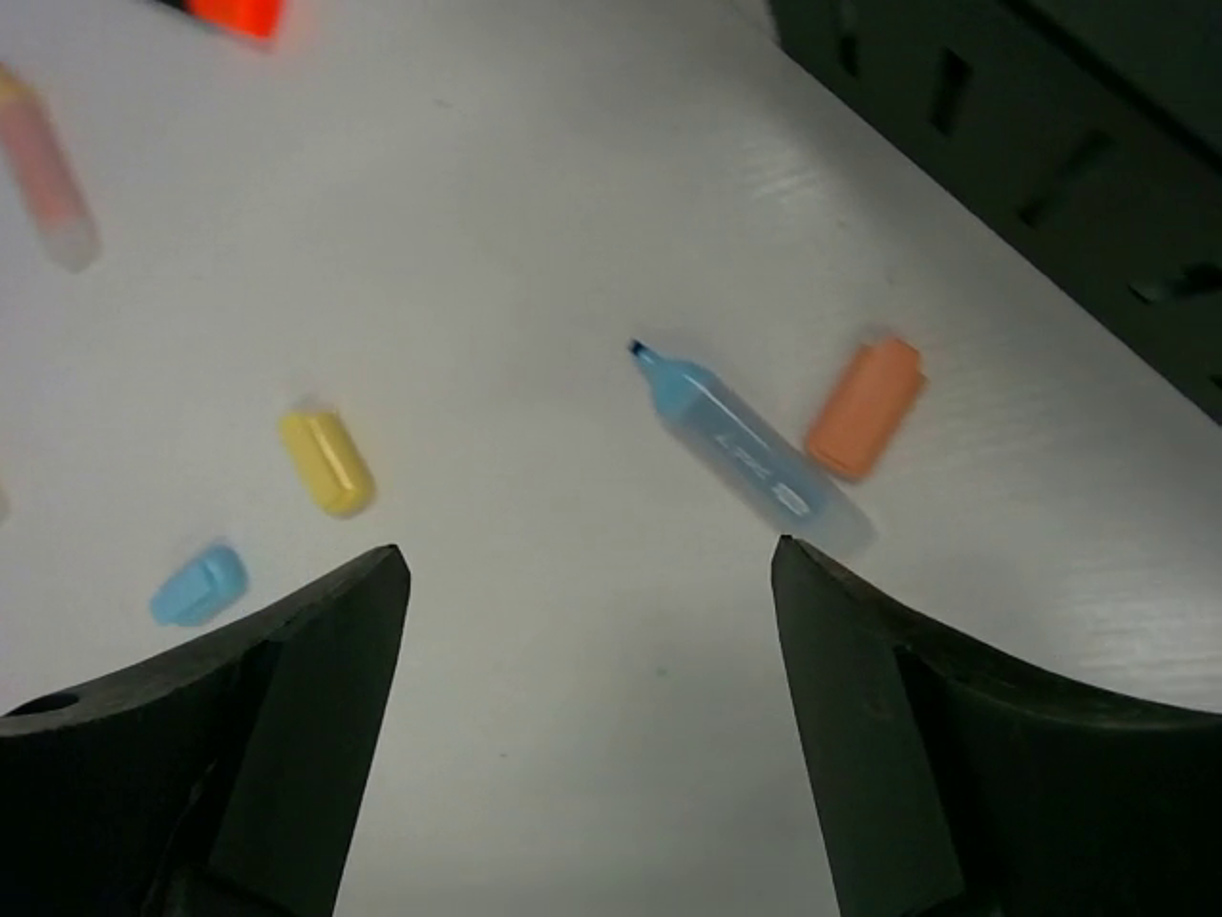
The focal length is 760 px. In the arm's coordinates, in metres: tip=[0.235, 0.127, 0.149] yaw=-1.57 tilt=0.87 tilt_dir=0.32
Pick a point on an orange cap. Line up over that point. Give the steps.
Orange cap: pixel (867, 405)
Where the gripper would land: (725, 496)
Error right in the picture ≈ 0.048 m
Error up in the picture ≈ 0.031 m
Picture right, in the arm's axes = (cos(yaw), sin(yaw)) = (cos(-1.57), sin(-1.57)) = (0.001, -1.000)
Picture up, in the arm's axes = (-sin(yaw), cos(yaw)) = (1.000, 0.001)
Move = error right · picture right + error up · picture up = 0.048 · (0.001, -1.000) + 0.031 · (1.000, 0.001) = (0.031, -0.048) m
Target = tip + move = (0.235, 0.127) + (0.031, -0.048) = (0.266, 0.079) m
Length of the move = √(0.031² + (-0.048)²) = 0.057 m
Lined up before the move (within 0.02 m)? 0.057 ≥ 0.02, so no
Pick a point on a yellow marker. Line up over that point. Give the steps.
Yellow marker: pixel (333, 469)
Where the gripper would land: (725, 496)
Error right in the picture ≈ -0.154 m
Error up in the picture ≈ 0.008 m
Picture right, in the arm's axes = (cos(yaw), sin(yaw)) = (cos(-1.57), sin(-1.57)) = (0.001, -1.000)
Picture up, in the arm's axes = (-sin(yaw), cos(yaw)) = (1.000, 0.001)
Move = error right · picture right + error up · picture up = -0.154 · (0.001, -1.000) + 0.008 · (1.000, 0.001) = (0.008, 0.154) m
Target = tip + move = (0.235, 0.127) + (0.008, 0.154) = (0.243, 0.281) m
Length of the move = √(0.008² + 0.154²) = 0.154 m
Lined up before the move (within 0.02 m)? 0.154 ≥ 0.02, so no
